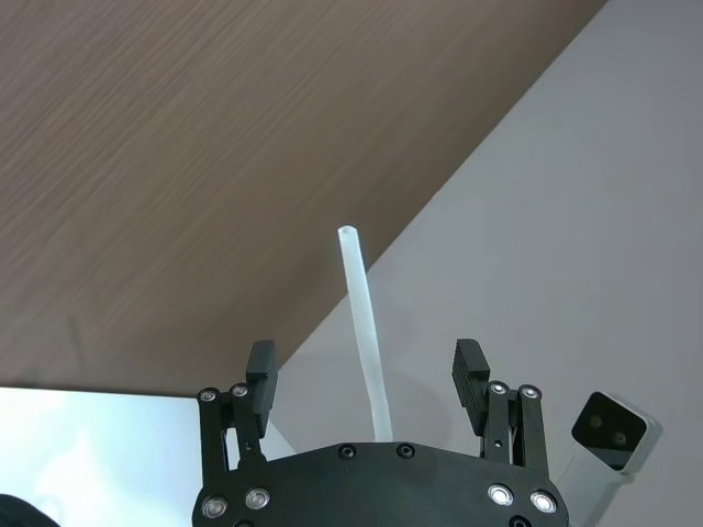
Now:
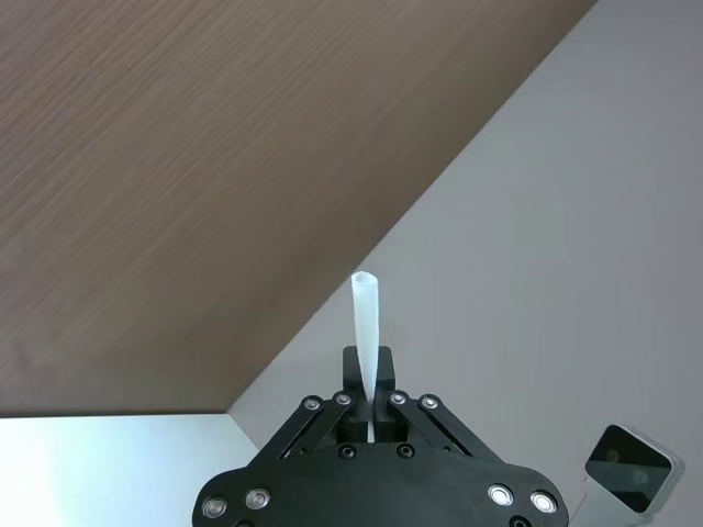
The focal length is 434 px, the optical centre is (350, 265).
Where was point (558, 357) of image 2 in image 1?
[573, 347]
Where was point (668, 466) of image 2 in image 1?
[644, 426]
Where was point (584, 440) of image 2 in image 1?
hidden
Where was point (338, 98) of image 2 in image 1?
[349, 98]
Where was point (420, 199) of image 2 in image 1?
[436, 195]
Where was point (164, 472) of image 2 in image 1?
[193, 448]
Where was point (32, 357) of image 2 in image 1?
[77, 335]
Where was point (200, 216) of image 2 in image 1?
[223, 210]
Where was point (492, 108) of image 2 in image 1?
[507, 104]
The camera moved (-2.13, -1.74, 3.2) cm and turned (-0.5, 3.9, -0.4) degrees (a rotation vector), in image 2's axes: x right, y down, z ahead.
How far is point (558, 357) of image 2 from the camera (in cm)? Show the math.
In image 1: (573, 347)
Lens distortion: small
Corrected for the turn = (573, 347) rotated by (0.5, -3.9, 0.4) degrees = (536, 342)
Disparity in x = 536 − 558 = -22 px
Pixels from centre = 536 − 350 = 186 px
Depth = (focal length × move right − pixels from centre × move ahead) ÷ disparity = (434 × (-2.13) − 186 × 3.2) ÷ (-22) = (-924.42 − 595.2) ÷ (-22) = -1519.62 ÷ (-22) = 69.1 cm
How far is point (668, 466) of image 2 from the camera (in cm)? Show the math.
In image 1: (644, 426)
Lens distortion: small
Corrected for the turn = (644, 426) rotated by (0.5, -3.9, 0.4) degrees = (601, 417)
Disparity in x = 601 − 668 = -67 px
Pixels from centre = 601 − 350 = 251 px
Depth = (focal length × move right − pixels from centre × move ahead) ÷ disparity = (434 × (-2.13) − 251 × 3.2) ÷ (-67) = (-924.42 − 803.2) ÷ (-67) = -1727.62 ÷ (-67) = 25.8 cm
